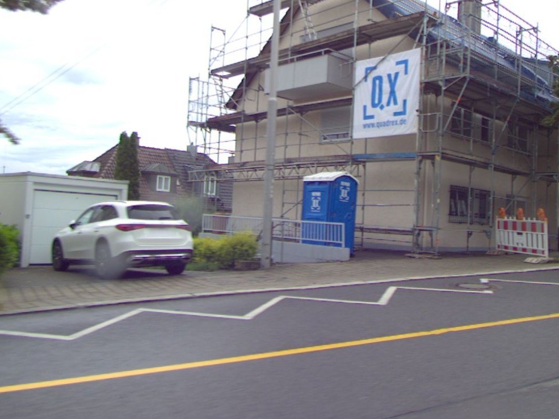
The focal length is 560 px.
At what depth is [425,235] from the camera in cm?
1810

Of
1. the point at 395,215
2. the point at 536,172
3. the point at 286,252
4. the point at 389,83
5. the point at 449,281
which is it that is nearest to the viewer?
the point at 449,281

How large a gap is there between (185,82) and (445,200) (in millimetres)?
12776

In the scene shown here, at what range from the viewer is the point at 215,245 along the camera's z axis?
13.9 m

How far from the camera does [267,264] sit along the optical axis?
1299 cm

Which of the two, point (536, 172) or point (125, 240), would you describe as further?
point (536, 172)

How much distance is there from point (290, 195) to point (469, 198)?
21.5 ft

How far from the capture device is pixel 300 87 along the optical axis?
2010cm

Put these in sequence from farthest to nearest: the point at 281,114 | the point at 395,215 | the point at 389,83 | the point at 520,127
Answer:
1. the point at 520,127
2. the point at 281,114
3. the point at 395,215
4. the point at 389,83

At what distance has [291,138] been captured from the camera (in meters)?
21.7

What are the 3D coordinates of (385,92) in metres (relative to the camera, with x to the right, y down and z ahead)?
(3.21, -3.41, 16.88)

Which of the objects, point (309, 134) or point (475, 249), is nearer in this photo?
point (475, 249)

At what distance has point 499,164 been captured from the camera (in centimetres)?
1891

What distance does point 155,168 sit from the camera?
37.5m

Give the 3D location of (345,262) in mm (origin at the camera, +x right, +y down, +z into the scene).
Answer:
(1533, 1183, 13035)

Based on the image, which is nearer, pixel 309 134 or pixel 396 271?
pixel 396 271

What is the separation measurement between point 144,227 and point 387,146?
9737mm

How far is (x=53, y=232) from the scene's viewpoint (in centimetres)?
1556

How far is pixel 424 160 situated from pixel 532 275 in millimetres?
8233

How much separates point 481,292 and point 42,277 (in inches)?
336

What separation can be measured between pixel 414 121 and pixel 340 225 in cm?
387

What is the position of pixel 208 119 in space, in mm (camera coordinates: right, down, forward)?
(-3089, -3783, 24142)

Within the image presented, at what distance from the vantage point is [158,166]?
37712 mm
